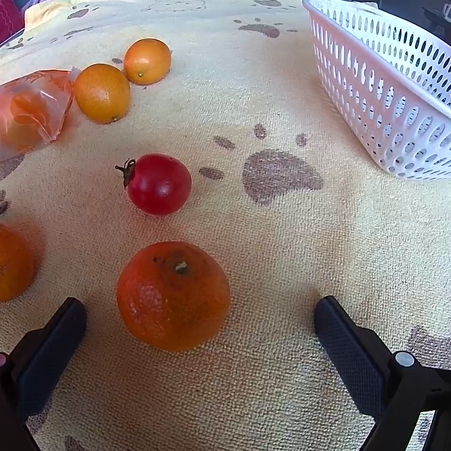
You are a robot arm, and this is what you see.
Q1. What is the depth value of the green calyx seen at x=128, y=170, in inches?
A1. 4.9

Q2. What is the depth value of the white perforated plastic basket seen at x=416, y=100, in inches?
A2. 3.2

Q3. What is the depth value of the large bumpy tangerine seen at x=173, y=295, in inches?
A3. 3.3

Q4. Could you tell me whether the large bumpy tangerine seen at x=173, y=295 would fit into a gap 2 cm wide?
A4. no

